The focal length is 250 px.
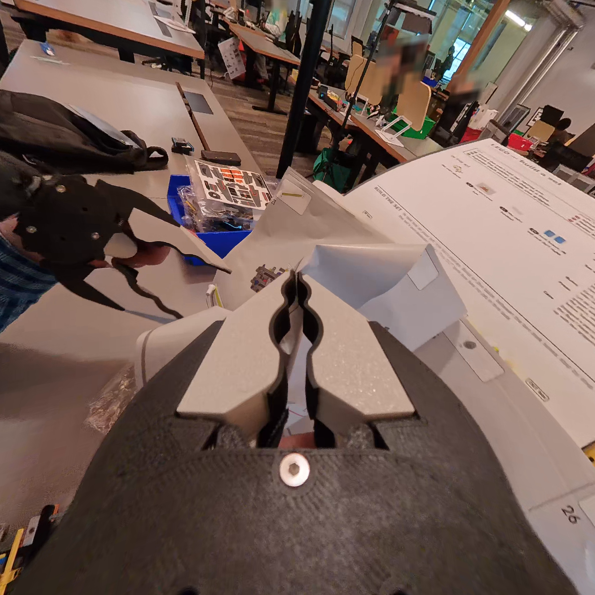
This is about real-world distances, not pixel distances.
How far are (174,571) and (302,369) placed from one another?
17.2cm

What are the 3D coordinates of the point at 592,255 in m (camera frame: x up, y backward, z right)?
(0.039, -0.227, 0.268)

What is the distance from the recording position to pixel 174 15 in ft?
5.804

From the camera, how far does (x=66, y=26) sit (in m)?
1.210

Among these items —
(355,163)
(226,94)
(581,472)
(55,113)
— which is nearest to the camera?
(581,472)

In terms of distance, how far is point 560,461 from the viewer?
16.3 centimetres

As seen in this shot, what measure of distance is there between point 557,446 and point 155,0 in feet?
10.584

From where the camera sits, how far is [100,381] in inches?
14.87

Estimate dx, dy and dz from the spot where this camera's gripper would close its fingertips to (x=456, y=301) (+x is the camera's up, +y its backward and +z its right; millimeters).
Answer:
(-18, -41, 122)

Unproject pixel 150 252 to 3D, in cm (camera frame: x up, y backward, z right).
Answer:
(5.0, -27.2, -16.0)

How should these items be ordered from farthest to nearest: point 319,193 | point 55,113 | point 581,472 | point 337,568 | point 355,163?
point 355,163, point 55,113, point 319,193, point 581,472, point 337,568

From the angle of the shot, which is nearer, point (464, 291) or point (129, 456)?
point (129, 456)

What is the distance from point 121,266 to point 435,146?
8.218 ft

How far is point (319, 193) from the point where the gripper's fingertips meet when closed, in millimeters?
163

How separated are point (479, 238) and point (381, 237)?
9.7 cm

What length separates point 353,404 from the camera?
0.066 meters

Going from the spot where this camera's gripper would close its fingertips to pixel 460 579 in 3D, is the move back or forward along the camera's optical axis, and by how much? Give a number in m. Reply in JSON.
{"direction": "back", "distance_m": 0.115}

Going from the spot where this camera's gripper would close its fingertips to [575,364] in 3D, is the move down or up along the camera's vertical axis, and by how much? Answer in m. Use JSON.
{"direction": "down", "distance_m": 0.064}

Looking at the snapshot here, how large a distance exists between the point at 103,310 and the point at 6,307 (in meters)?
0.171

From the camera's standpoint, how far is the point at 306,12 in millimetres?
4855

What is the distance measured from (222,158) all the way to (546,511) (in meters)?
1.039

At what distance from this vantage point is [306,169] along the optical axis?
9.623ft

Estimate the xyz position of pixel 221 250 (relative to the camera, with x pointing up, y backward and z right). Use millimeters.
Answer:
(104, -551, -168)

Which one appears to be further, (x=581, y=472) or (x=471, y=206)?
(x=471, y=206)

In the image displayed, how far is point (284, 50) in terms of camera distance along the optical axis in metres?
3.704

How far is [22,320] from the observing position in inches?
15.64
